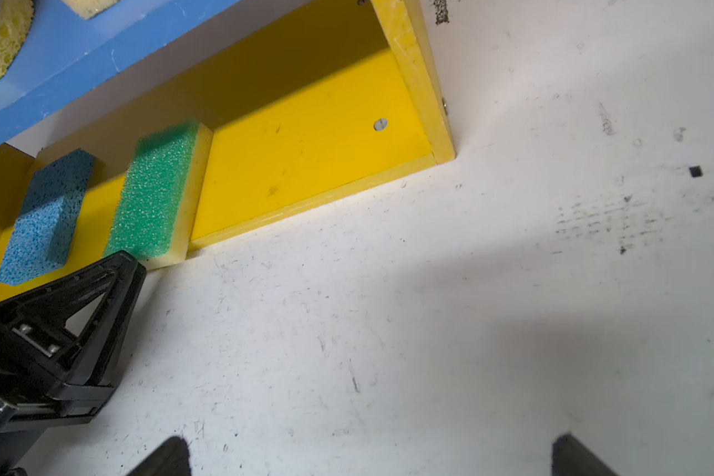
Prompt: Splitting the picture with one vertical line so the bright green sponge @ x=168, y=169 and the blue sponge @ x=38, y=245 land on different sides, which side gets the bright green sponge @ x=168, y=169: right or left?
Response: right

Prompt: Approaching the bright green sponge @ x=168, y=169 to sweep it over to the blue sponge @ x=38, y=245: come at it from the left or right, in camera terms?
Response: right

